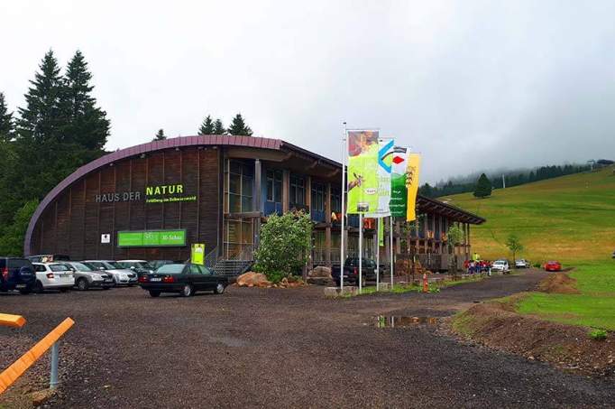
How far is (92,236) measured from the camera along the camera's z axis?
145 ft

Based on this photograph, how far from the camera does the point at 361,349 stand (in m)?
10.4

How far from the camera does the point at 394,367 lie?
8781mm

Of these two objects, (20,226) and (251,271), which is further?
(20,226)

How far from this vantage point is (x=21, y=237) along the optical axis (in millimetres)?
53031

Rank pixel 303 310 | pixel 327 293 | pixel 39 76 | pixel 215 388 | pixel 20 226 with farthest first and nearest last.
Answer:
pixel 39 76, pixel 20 226, pixel 327 293, pixel 303 310, pixel 215 388

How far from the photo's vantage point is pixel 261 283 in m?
32.4

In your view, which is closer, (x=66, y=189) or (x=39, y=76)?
(x=66, y=189)

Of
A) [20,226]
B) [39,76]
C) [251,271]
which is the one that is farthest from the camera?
[39,76]

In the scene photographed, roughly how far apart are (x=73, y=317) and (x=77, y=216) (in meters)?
31.9

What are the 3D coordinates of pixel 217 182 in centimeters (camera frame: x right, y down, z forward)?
(-630, -152, 3928)

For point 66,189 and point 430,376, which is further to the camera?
point 66,189

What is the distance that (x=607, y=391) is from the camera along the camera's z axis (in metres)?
7.02

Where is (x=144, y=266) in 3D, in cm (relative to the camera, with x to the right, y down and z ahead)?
(-1012, 387, 3478)

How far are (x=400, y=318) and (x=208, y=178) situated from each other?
86.0 ft

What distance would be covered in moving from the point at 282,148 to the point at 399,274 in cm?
1788

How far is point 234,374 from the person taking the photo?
26.9 ft

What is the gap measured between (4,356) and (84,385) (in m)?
3.02

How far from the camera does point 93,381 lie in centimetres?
779

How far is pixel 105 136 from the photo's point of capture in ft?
245

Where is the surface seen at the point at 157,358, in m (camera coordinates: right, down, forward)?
(-2.53, 2.59, 9.41)

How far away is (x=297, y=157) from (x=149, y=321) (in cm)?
2574

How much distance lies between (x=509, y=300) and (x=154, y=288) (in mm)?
13938
